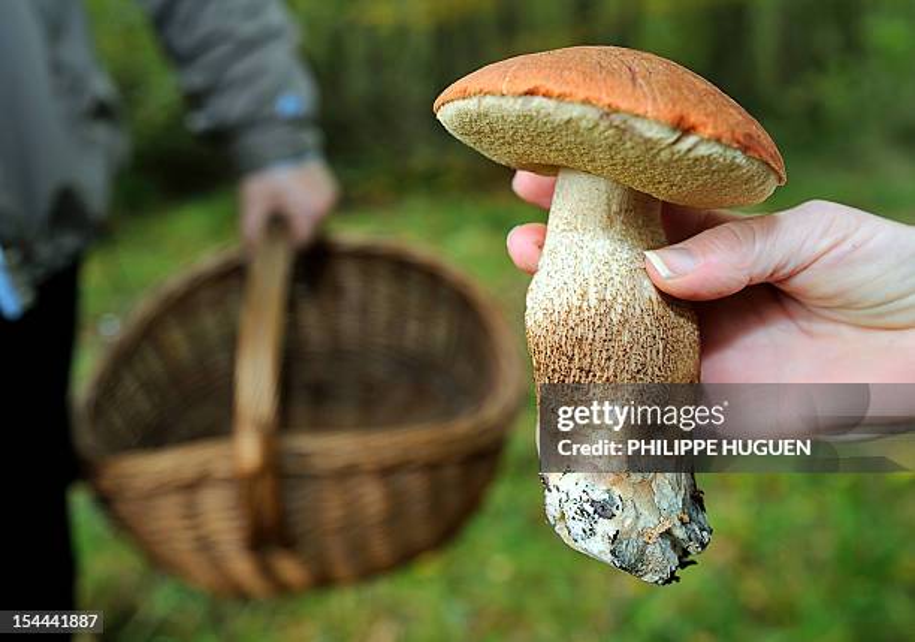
Distance of the woven basket handle at pixel x=260, y=383 from the lens? I need it in cm. A rough figure will do.
=> 113 centimeters
Judging by the image, how wide do you think the woven basket handle at pixel x=260, y=383 is? I need it in cm. A rough figure will do.
=> 4 centimeters
